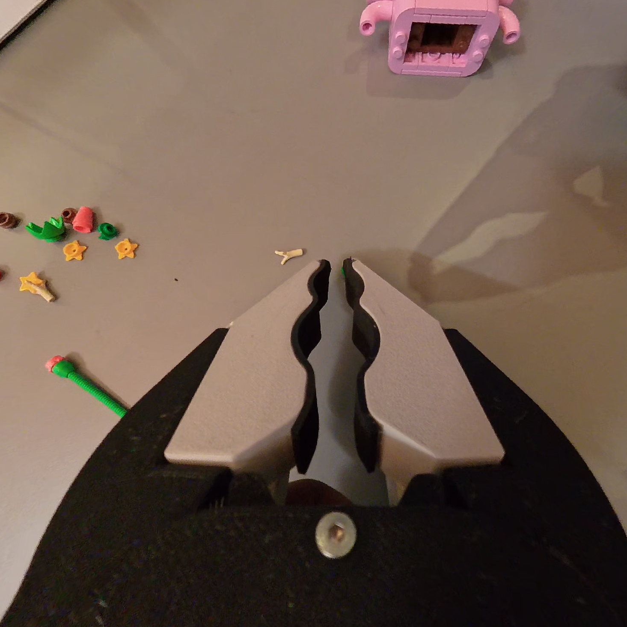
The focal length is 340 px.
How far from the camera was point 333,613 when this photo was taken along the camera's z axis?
0.146 ft

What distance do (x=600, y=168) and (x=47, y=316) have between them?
278 millimetres

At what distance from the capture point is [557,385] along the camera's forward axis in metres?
0.147

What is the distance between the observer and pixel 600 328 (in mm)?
149

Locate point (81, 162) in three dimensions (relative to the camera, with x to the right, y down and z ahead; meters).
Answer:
(-0.115, -0.077, 0.182)

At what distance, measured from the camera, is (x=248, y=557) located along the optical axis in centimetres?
5.0

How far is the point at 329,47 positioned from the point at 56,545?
0.227 metres

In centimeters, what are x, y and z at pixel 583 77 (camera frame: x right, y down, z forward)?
(14.8, -12.9, 17.0)

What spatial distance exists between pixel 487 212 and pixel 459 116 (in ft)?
0.182

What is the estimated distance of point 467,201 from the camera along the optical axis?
0.538 feet

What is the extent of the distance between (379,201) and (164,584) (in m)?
0.160

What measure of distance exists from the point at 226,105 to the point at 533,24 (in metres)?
0.177

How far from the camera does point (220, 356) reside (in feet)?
0.295

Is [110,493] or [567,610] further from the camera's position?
[110,493]

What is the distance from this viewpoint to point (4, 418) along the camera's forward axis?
0.163 metres

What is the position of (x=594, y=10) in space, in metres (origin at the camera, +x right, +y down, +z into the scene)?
(0.161, -0.173, 0.176)

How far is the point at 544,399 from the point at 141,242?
0.200 meters

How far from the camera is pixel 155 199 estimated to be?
0.577ft

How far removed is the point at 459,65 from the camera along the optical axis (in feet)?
0.554
